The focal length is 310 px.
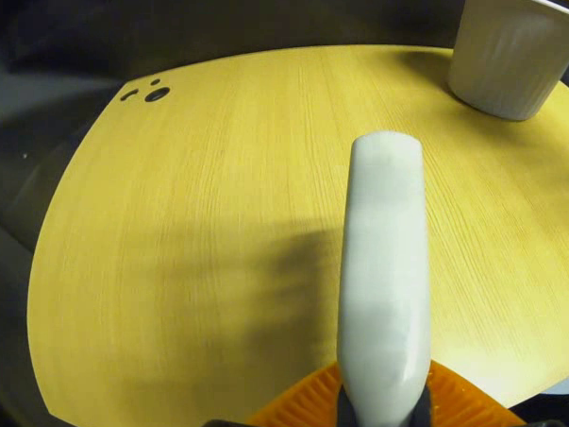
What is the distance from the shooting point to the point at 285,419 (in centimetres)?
8.5

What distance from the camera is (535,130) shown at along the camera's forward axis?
0.343 metres

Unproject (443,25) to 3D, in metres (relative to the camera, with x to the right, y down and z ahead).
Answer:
(0.300, -0.483, 0.475)

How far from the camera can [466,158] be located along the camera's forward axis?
1.053 ft

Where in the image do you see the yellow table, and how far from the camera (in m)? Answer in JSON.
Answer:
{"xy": [201, 209], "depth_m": 0.329}

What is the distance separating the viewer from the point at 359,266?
112 mm

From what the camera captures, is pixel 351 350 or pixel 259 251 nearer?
pixel 351 350

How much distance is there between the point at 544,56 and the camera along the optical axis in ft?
0.771

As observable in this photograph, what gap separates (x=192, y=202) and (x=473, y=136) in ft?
1.234

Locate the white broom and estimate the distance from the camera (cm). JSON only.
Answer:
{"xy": [385, 256], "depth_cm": 11.0}

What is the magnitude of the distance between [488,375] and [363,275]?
0.607 feet

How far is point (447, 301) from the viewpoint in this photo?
0.219 m

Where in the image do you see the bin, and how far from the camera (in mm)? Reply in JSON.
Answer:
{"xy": [512, 54], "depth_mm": 267}

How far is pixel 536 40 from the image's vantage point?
22.3 centimetres

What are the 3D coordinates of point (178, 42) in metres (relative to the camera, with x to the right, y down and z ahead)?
(-0.263, -0.404, 0.527)

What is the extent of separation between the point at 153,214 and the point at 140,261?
64 millimetres

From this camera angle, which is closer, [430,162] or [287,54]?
[430,162]

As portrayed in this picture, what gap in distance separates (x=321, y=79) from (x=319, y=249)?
0.359 metres

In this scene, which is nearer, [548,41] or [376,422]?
[376,422]

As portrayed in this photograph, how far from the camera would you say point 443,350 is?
194mm
